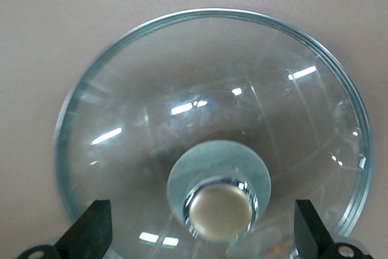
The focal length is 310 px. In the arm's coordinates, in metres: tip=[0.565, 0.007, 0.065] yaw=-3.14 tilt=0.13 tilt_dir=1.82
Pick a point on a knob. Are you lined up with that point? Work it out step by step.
Knob: at (221, 212)
Going straight down, the gripper lands at: (204, 194)
Error right in the image ~ 0.010 m
Error up in the image ~ -0.010 m
Image right, in the arm's axes = (cos(yaw), sin(yaw)) = (cos(-3.14), sin(-3.14)) = (-1.000, -0.002)
Image up, in the arm's axes = (-sin(yaw), cos(yaw)) = (0.002, -1.000)
Move = error right * image right + error up * image up = 0.010 * (-1.000, -0.002) + (-0.010) * (0.002, -1.000) = (-0.010, 0.010) m
Target = tip + move = (0.565, 0.007) + (-0.010, 0.010) = (0.555, 0.017) m
Distance to move = sqrt((-0.010)**2 + 0.010**2) = 0.014 m
Lined up (within 0.02 m)? 0.014 < 0.02, so yes
